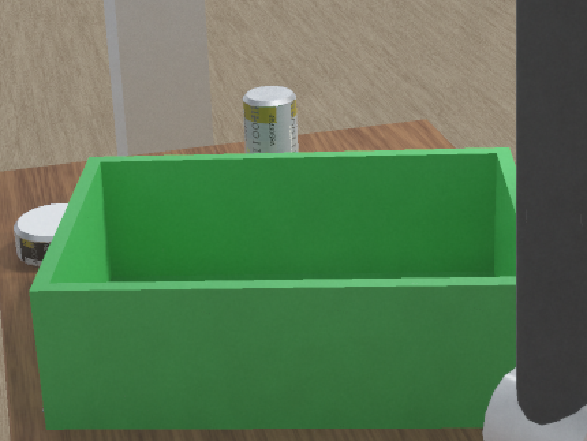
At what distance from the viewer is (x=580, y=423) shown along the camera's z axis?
77.1 cm

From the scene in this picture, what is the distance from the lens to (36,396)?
1051 mm

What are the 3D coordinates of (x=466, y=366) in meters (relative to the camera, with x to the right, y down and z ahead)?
(0.126, 0.106, 0.973)

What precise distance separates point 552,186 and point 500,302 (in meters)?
0.252

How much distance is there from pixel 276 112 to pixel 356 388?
0.374 metres

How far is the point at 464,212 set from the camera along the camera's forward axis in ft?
3.910

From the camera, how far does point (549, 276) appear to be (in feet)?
2.412

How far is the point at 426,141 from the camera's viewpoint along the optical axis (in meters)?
1.522

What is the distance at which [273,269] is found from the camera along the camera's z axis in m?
1.222

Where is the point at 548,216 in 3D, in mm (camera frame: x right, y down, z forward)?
(138, -2, 719)

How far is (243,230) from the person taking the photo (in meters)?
1.205

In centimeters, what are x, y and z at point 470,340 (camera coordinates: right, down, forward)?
(12.8, 8.7, 96.3)

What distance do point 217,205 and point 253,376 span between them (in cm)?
25.3

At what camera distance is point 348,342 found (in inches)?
38.06

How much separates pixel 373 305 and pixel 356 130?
631 millimetres

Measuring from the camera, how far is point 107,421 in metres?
1.002
